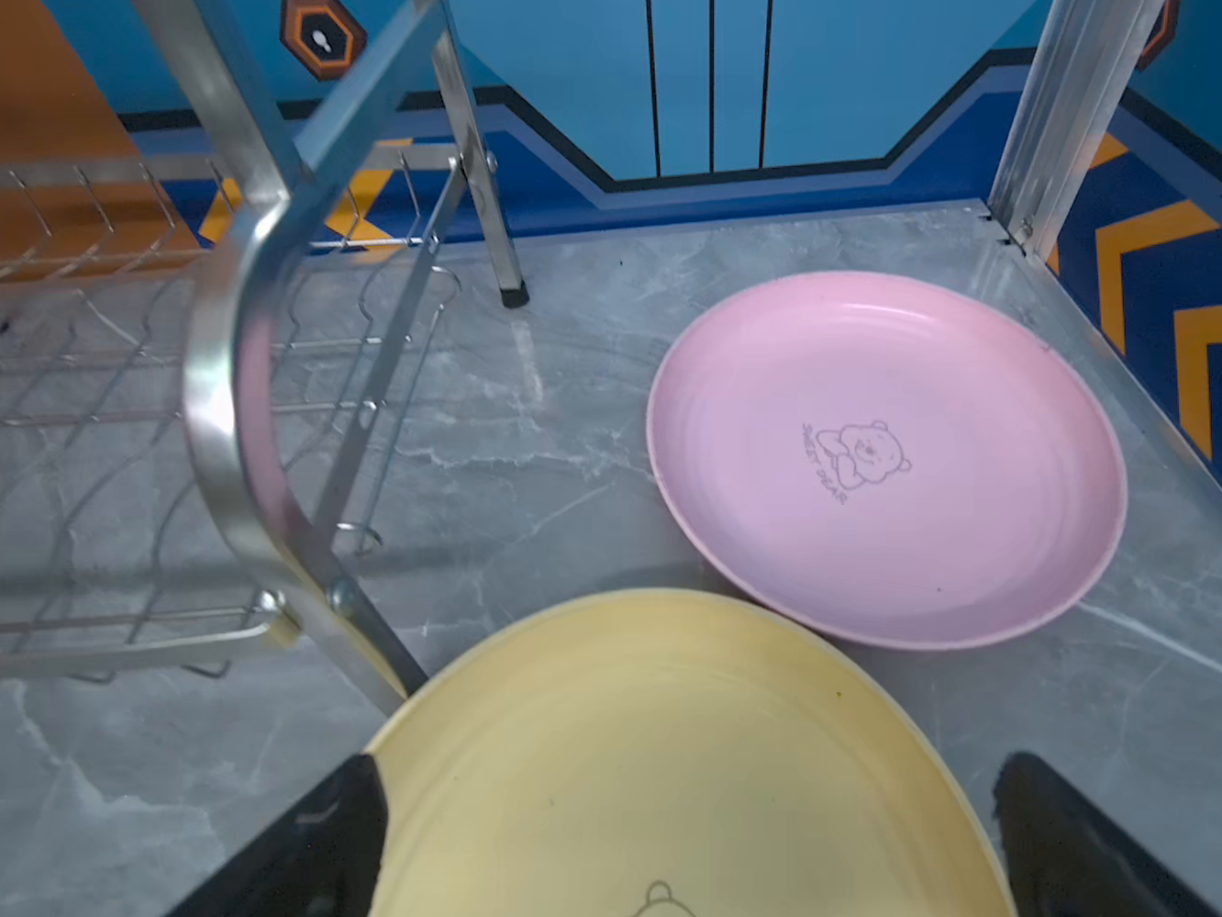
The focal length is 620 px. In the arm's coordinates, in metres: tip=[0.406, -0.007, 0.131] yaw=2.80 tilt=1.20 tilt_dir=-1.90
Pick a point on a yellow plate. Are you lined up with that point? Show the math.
Yellow plate: pixel (683, 819)
Going straight down, the gripper lands at: (694, 902)
Error right in the picture ≈ -0.004 m
Error up in the picture ≈ 0.020 m
Picture right, in the arm's axes = (cos(yaw), sin(yaw)) = (cos(2.80), sin(2.80)) = (-0.942, 0.335)
Picture up, in the arm's axes = (-sin(yaw), cos(yaw)) = (-0.335, -0.942)
Move = error right × picture right + error up × picture up = -0.004 × (-0.942, 0.335) + 0.020 × (-0.335, -0.942) = (-0.003, -0.020) m
New position = tip + move = (0.406, -0.007) + (-0.003, -0.020) = (0.403, -0.027) m
Length of the move = √((-0.003)² + (-0.020)²) = 0.02022 m
Lined up (within 0.02 m)? 0.02022 ≥ 0.02, so no
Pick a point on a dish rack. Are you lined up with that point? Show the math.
Dish rack: pixel (119, 413)
Going straight down, the gripper lands at: (694, 902)
Error right in the picture ≈ -0.295 m
Error up in the picture ≈ 0.197 m
Picture right, in the arm's axes = (cos(yaw), sin(yaw)) = (cos(2.80), sin(2.80)) = (-0.942, 0.335)
Picture up, in the arm's axes = (-sin(yaw), cos(yaw)) = (-0.335, -0.942)
Move = error right × picture right + error up × picture up = -0.295 × (-0.942, 0.335) + 0.197 × (-0.335, -0.942) = (0.212, -0.284) m
New position = tip + move = (0.406, -0.007) + (0.212, -0.284) = (0.618, -0.291) m
Length of the move = √(0.212² + (-0.284)²) = 0.354 m
Lined up (within 0.02 m)? 0.354 ≥ 0.02, so no
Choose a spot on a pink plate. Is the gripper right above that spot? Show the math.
Pink plate: pixel (890, 470)
Going straight down, the gripper lands at: (694, 902)
Error right in the picture ≈ 0.091 m
Error up in the picture ≈ 0.150 m
Picture right, in the arm's axes = (cos(yaw), sin(yaw)) = (cos(2.80), sin(2.80)) = (-0.942, 0.335)
Picture up, in the arm's axes = (-sin(yaw), cos(yaw)) = (-0.335, -0.942)
Move = error right × picture right + error up × picture up = 0.091 × (-0.942, 0.335) + 0.150 × (-0.335, -0.942) = (-0.136, -0.111) m
New position = tip + move = (0.406, -0.007) + (-0.136, -0.111) = (0.270, -0.118) m
Length of the move = √((-0.136)² + (-0.111)²) = 0.176 m
Lined up (within 0.02 m)? 0.176 ≥ 0.02, so no
